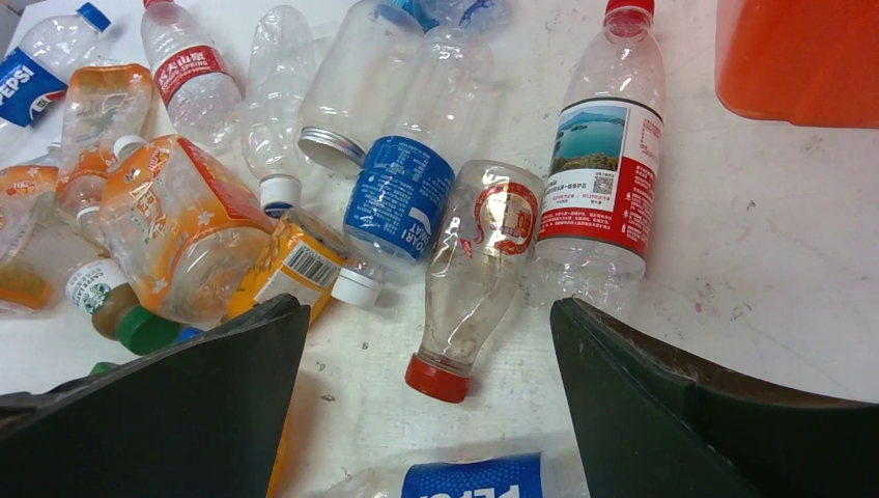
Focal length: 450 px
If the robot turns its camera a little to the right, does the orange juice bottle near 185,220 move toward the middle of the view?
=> no
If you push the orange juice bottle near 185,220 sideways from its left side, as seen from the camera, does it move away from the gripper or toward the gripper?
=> toward the gripper
